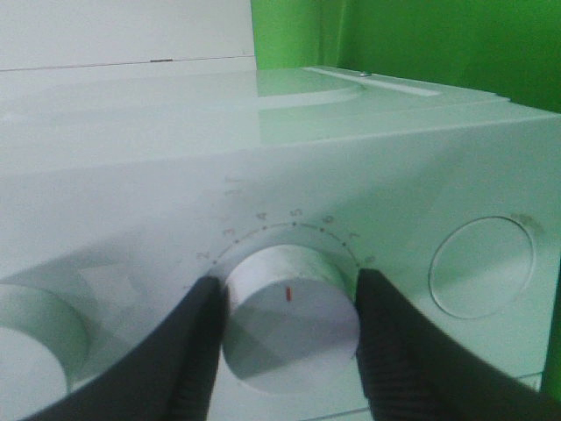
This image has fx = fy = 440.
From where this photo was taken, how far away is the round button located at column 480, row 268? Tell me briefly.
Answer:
Roughly 13.0 cm.
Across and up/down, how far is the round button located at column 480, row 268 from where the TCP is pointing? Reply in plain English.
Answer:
5.9 cm to the right and 0.6 cm up to line up with the round button located at column 480, row 268.
